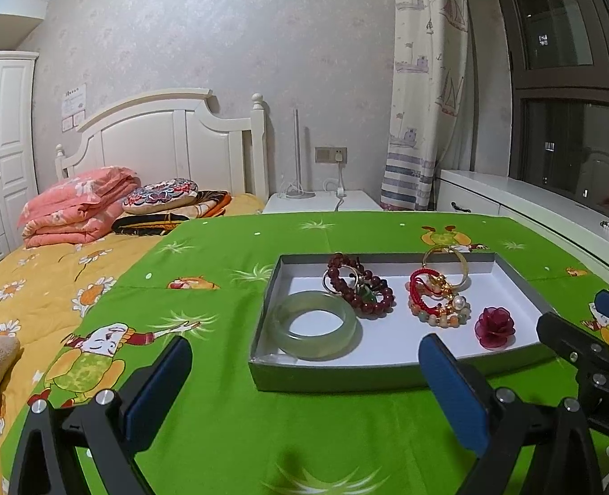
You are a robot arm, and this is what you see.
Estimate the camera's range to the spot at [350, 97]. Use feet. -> 4.4 feet.
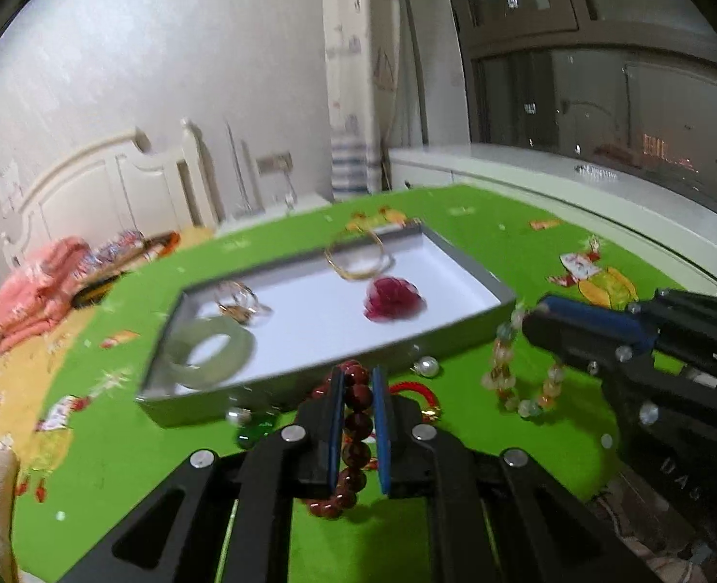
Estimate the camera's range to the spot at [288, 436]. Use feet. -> 0.2 feet.
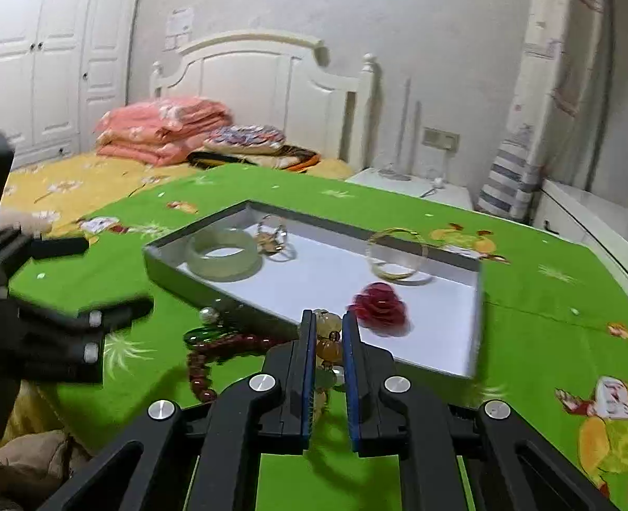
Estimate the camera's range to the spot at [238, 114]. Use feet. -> 5.5 feet.
